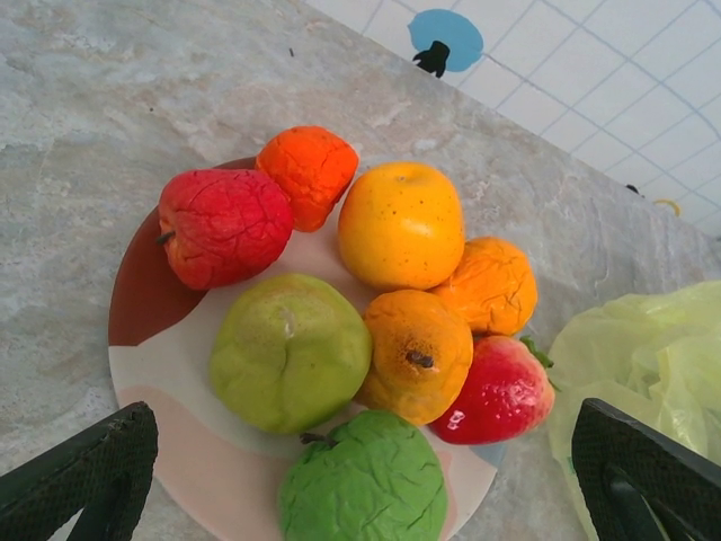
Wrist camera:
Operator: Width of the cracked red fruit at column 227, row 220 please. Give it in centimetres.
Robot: About 6.5 cm
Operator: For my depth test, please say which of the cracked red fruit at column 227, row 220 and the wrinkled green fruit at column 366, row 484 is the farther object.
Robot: The cracked red fruit
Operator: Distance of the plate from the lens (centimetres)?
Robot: About 19.9 cm
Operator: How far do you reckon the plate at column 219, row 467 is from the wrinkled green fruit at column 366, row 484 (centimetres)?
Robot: About 7.3 cm
